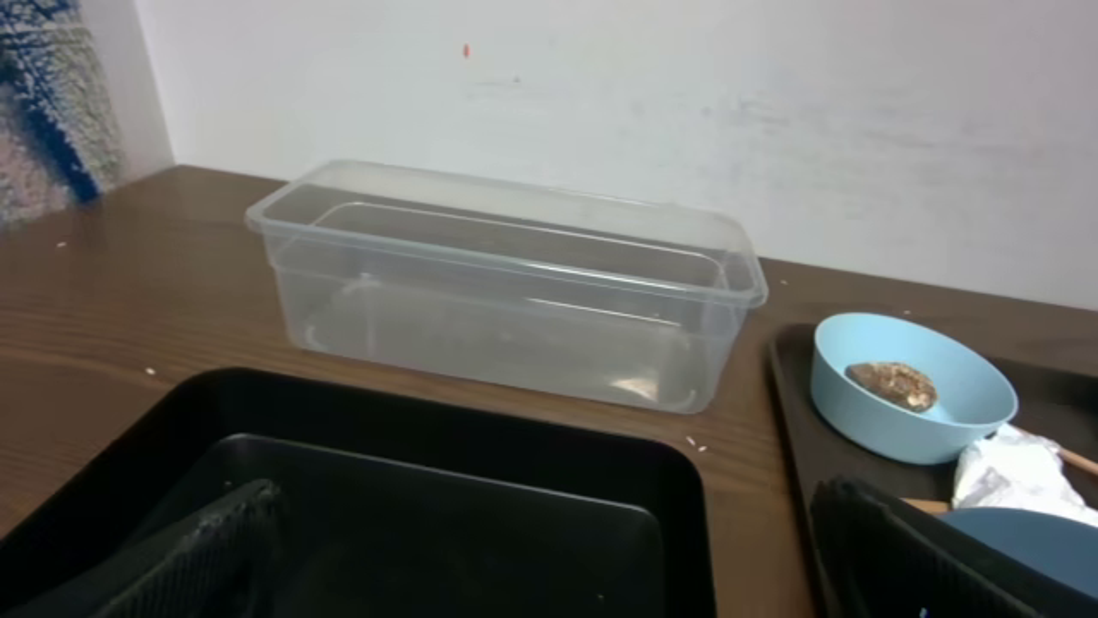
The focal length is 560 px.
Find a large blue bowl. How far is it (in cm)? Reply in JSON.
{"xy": [860, 337], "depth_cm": 40.5}
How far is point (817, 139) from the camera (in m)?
0.537
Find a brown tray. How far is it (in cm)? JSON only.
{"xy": [1057, 393], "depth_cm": 43.5}
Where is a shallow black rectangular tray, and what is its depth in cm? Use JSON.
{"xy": [477, 514], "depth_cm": 28.4}
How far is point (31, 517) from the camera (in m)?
0.208
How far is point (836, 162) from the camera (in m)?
0.545
